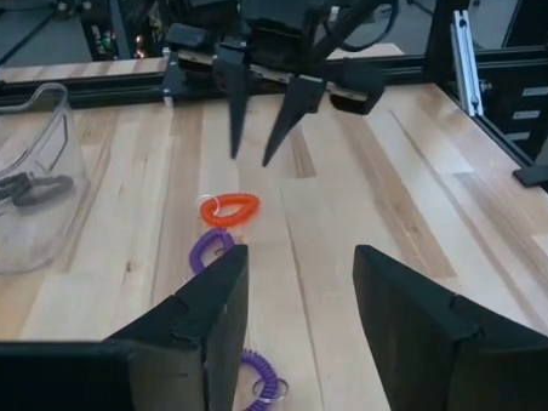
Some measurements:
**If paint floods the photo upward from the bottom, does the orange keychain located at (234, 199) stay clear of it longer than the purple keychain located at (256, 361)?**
yes

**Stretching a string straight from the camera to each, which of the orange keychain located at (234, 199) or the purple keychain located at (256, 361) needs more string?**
the orange keychain

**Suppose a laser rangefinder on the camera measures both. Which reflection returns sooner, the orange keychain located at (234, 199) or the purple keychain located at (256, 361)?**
the purple keychain

